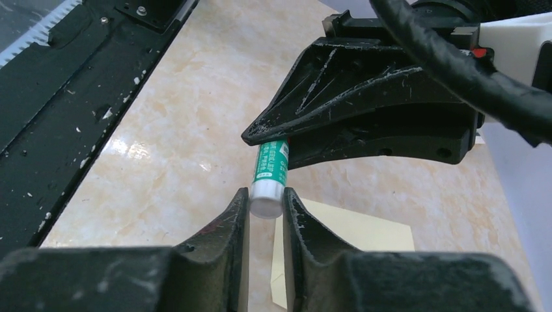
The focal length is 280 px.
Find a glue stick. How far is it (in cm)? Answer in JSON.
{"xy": [273, 156], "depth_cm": 16.0}
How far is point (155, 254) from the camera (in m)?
0.03
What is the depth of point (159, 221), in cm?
28.6
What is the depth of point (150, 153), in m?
0.32
